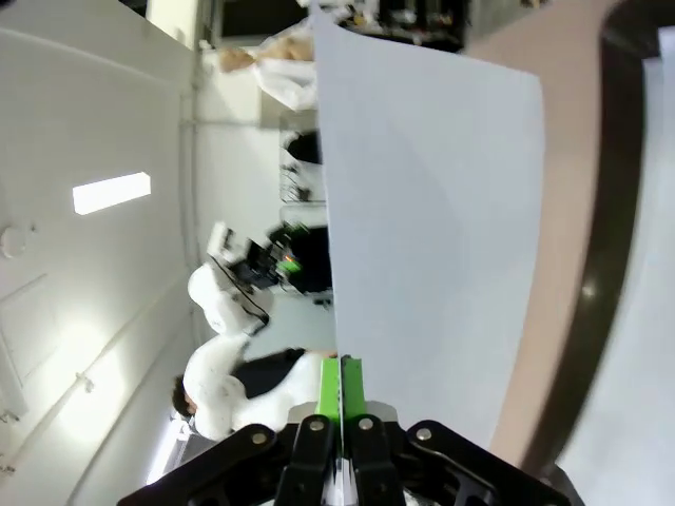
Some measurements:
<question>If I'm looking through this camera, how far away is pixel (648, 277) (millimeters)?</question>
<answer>Roughly 176 millimeters.</answer>
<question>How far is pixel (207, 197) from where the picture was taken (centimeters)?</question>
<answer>Roughly 459.8 centimeters.</answer>
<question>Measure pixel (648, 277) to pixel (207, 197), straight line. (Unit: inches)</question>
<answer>Roughly 192.3 inches.</answer>
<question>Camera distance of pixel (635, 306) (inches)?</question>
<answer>Roughly 7.3 inches.</answer>
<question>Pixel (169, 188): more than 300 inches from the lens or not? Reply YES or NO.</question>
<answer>NO.</answer>
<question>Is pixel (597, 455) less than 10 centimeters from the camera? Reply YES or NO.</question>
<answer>NO.</answer>
